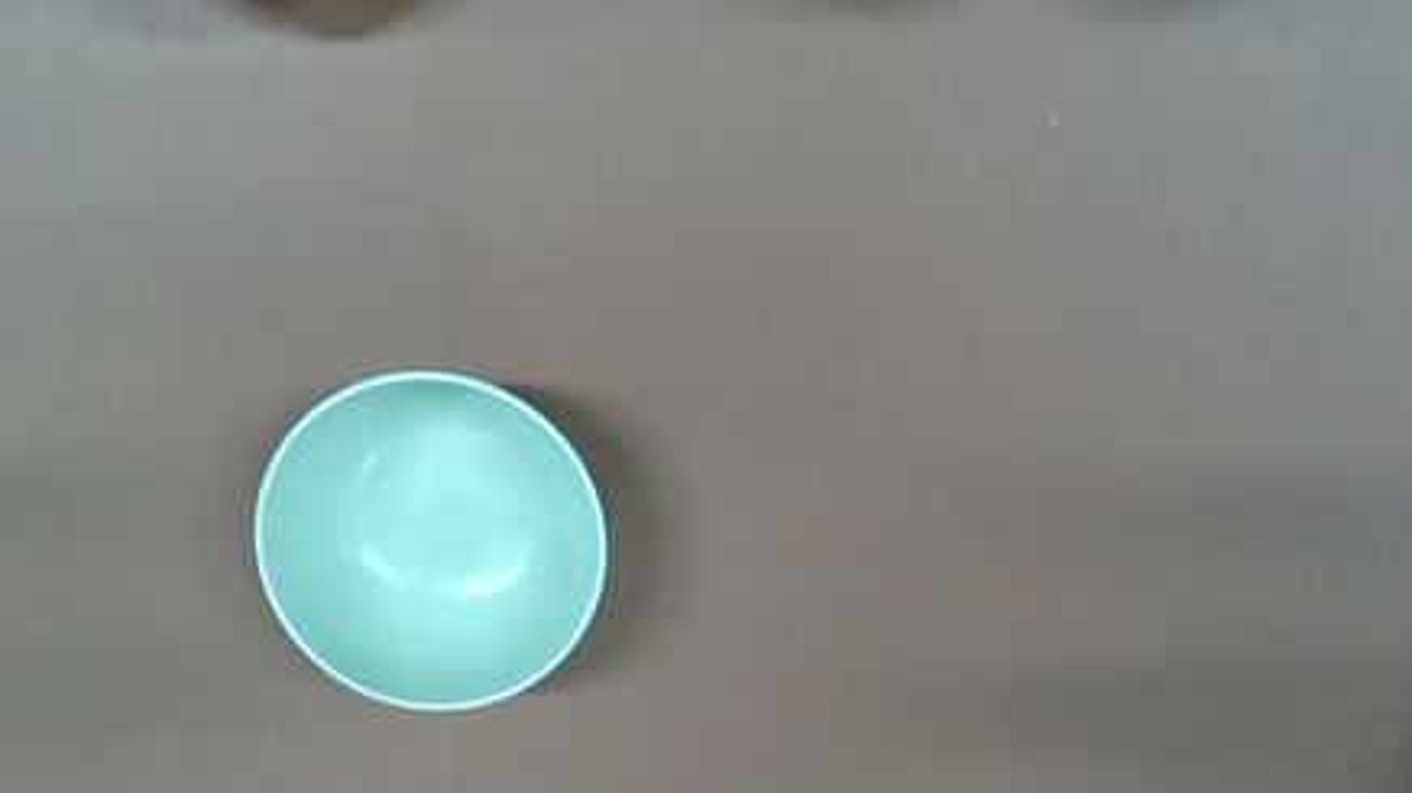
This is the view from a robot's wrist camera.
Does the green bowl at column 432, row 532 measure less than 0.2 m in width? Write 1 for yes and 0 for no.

1

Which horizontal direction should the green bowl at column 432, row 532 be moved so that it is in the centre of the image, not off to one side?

Right.

